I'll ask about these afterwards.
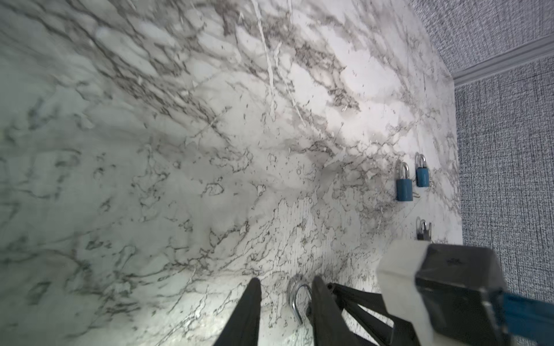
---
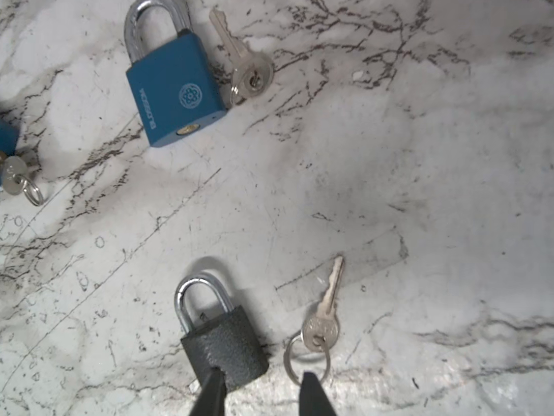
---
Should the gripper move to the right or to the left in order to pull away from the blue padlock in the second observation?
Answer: right
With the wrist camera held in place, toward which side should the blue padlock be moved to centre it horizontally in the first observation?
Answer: left
